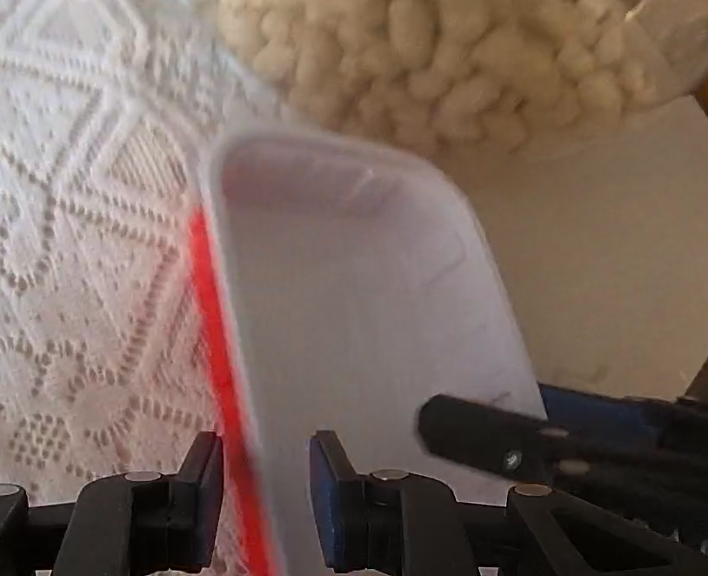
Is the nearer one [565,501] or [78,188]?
[565,501]

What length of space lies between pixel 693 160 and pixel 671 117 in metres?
0.047

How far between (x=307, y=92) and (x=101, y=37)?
0.281 feet

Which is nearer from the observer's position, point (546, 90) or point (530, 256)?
point (546, 90)

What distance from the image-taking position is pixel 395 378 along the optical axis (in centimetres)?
21.7

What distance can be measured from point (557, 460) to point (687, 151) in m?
0.487

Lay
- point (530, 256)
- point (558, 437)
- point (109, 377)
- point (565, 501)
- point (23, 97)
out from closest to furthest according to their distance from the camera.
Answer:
point (565, 501) < point (558, 437) < point (109, 377) < point (23, 97) < point (530, 256)

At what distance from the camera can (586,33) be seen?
0.697ft

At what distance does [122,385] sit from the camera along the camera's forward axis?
185mm

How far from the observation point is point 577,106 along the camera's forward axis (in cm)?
22.6

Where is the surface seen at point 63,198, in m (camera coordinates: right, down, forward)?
(-0.095, -0.030, 0.198)

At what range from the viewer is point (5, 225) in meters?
0.183

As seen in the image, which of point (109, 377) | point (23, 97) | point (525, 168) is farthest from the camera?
point (525, 168)

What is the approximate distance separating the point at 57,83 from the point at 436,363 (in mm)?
170

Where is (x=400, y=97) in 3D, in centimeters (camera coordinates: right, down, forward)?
(1.8, -6.8, 22.6)

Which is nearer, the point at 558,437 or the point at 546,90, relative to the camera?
the point at 558,437

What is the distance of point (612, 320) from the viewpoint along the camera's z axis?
340mm

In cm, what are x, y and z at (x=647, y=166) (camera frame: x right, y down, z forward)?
(22.6, -9.1, 45.5)

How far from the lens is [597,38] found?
8.47 inches

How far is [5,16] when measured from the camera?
0.702 ft

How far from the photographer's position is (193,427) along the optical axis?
0.189 m

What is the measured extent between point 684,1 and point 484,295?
14.3cm

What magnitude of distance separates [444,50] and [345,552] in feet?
0.527
